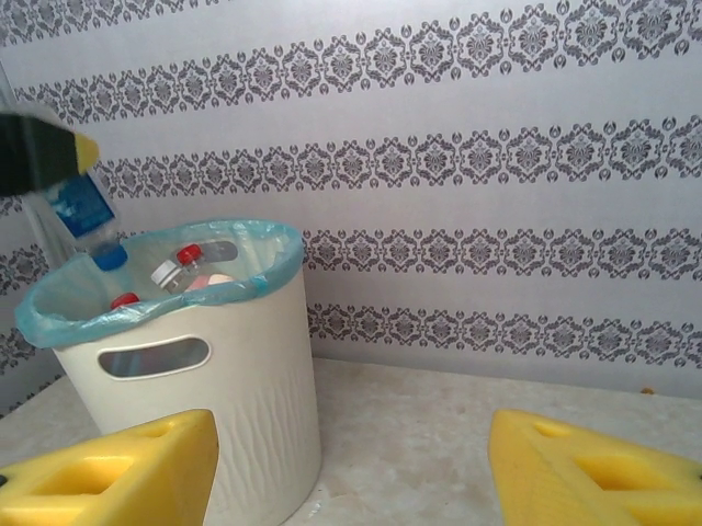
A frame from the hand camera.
> Compute the depth of the bin at (199, 384) in camera coordinates. Give it in cm. Use a full sentence.
The camera is separated from the bin at (199, 384) by 37.1 centimeters.
> Along the approach vector, what's the offset from the TCP to the blue label at (80, 209) (cm)? Use a full sentence.
Measured along the approach axis, the fingertips are short of the blue label at (80, 209) by 30.0 centimeters.
> can u tell if the bin at (199, 384) is left or right of gripper
Use a full sentence.
To reach the bin at (199, 384), the hand has to go left.
> So is the blue label at (80, 209) left of the fingers, or right of them? Use a full sentence.
With the gripper as reference, the blue label at (80, 209) sits to the left.
